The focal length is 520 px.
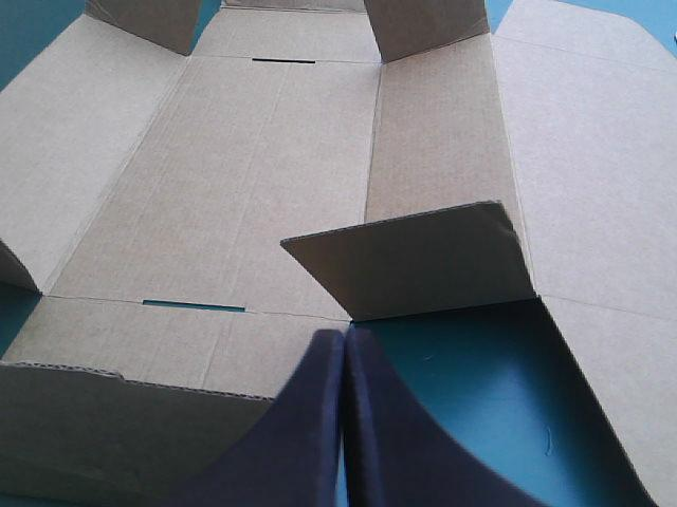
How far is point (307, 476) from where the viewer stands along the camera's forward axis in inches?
2.56

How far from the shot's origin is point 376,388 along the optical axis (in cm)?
9.1

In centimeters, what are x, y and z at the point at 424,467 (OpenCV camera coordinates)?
(1.1, 3.1, 6.8)

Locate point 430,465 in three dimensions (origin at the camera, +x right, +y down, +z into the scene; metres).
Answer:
(0.012, 0.031, 0.069)

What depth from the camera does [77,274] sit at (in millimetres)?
294

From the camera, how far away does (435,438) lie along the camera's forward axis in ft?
0.25

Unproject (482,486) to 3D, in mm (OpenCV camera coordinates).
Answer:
(18, 31, 64)

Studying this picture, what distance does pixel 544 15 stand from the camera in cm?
47.7

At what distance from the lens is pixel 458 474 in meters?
0.07

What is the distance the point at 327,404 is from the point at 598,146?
0.32 meters

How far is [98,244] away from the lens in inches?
12.17

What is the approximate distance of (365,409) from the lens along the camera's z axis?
0.09m

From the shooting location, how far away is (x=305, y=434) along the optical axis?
0.08 m
